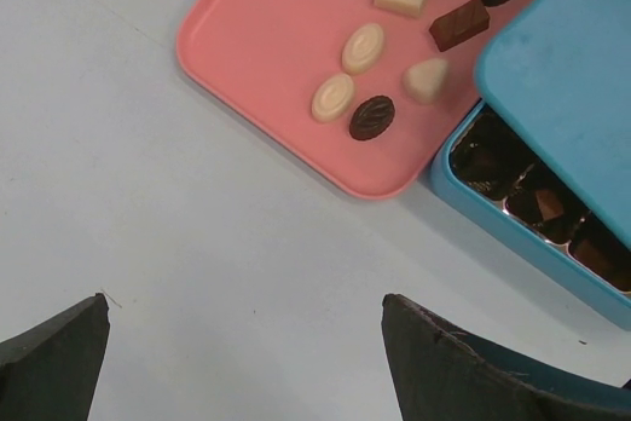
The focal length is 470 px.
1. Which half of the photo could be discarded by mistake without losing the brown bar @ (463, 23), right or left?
Left
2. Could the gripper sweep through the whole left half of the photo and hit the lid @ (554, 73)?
No
